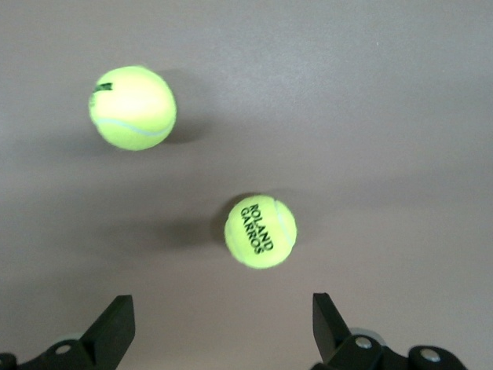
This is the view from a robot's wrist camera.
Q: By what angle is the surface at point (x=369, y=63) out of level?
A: 0 deg
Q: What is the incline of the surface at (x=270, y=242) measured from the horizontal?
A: 12 deg
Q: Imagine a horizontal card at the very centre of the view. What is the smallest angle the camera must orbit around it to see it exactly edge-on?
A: 75 deg
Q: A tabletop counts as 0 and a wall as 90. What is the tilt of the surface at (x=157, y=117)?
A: 40 deg
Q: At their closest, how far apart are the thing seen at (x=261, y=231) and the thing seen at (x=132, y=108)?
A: 8.7 cm
